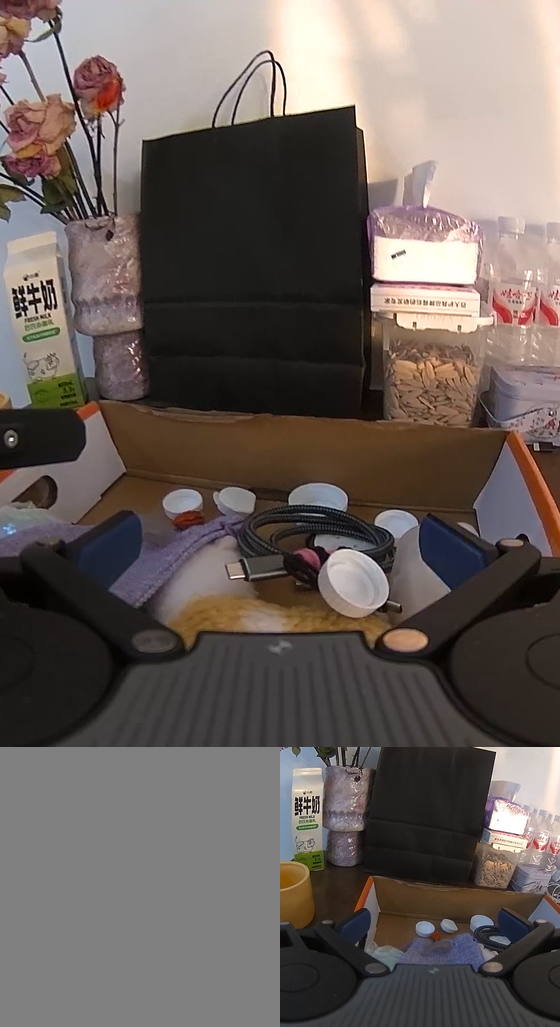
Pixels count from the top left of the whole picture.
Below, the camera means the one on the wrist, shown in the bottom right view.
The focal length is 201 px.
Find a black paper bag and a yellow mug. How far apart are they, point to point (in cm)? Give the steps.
Black paper bag: at (430, 810), depth ≈ 43.2 cm
Yellow mug: at (283, 893), depth ≈ 20.8 cm
Gap across the image ≈ 24.6 cm
Depth gap = 43.2 − 20.8 = 22.4 cm
Total distance = √(gap across the image² + depth gap²) = √(24.6² + 22.4²) = 33.3 cm
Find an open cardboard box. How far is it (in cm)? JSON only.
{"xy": [457, 896], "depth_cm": 33.0}
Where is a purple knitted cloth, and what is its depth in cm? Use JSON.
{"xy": [449, 952], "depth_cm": 23.2}
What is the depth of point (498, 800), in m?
0.405
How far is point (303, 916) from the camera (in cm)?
24.7
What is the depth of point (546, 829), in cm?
54.7
